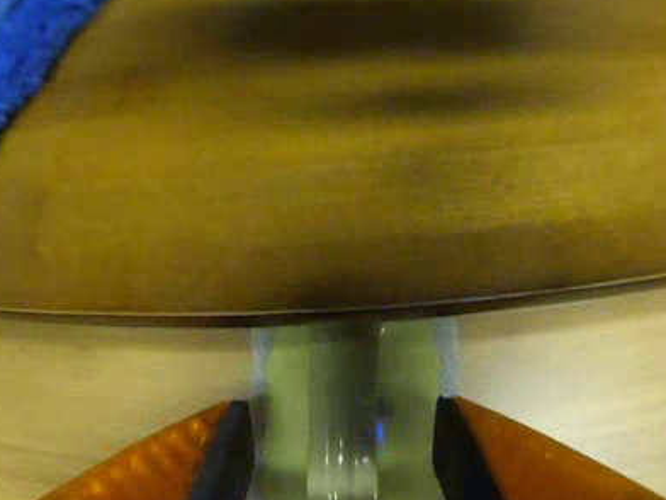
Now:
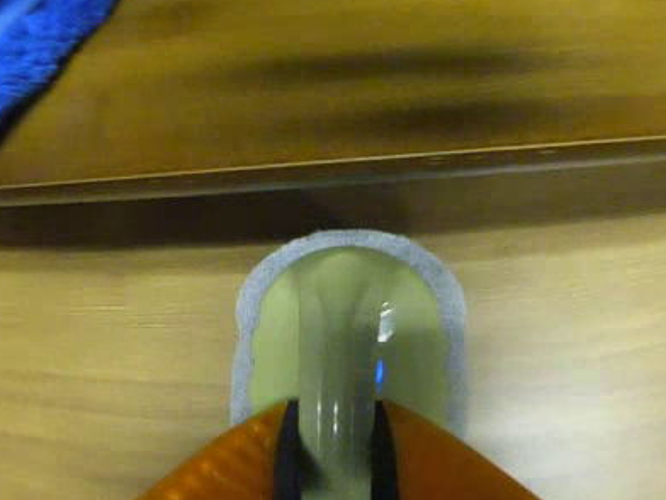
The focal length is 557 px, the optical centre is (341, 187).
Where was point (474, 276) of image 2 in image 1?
[476, 358]
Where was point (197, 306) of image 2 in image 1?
[172, 386]
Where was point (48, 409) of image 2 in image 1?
[19, 481]
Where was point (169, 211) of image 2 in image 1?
hidden
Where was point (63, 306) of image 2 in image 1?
[27, 377]
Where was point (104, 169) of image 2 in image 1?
[38, 290]
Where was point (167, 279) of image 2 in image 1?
[135, 354]
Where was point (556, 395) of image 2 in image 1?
hidden
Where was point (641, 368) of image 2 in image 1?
[649, 445]
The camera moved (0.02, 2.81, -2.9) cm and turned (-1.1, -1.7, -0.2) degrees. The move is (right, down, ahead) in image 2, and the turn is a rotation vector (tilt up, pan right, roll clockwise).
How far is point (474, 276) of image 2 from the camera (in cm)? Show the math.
Same point in image 1: (476, 358)
Lens distortion: too large to triangulate
Depth by eye ≈ 23.6 cm
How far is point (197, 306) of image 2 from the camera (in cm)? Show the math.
Same point in image 1: (172, 386)
Lens distortion: too large to triangulate
Depth by eye ≈ 24.5 cm
